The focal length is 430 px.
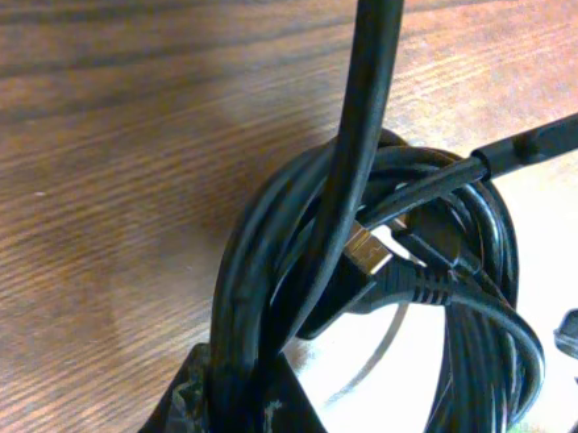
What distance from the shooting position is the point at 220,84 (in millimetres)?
127

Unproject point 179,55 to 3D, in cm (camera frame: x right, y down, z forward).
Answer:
(-3.1, -4.5, 11.8)

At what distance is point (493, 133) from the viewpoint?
220 millimetres

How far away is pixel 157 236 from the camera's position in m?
0.121

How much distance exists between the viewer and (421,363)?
210 mm

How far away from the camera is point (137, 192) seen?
11.6 cm

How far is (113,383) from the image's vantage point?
0.119m

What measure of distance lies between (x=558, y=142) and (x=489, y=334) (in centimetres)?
6.2

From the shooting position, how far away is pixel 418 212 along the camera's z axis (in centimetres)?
12.9

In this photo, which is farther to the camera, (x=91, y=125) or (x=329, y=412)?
(x=329, y=412)

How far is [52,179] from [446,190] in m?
0.100

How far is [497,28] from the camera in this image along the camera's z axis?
0.690 feet

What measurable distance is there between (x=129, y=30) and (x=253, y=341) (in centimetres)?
8.6

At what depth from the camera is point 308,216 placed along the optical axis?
0.100 meters

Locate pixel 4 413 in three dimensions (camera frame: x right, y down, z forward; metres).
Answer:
(-0.073, 0.051, 0.102)

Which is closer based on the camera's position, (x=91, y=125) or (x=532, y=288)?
(x=91, y=125)

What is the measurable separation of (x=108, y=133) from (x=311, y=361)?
0.365 ft

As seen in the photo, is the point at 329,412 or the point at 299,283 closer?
the point at 299,283

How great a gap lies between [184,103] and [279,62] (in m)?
0.037

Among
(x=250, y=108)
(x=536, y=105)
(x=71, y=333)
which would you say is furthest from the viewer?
(x=536, y=105)

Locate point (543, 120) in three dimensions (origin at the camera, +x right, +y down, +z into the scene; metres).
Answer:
(0.139, -0.053, 0.248)

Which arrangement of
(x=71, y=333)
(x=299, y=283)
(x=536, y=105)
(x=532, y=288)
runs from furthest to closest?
(x=532, y=288)
(x=536, y=105)
(x=71, y=333)
(x=299, y=283)

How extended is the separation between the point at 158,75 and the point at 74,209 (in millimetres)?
43
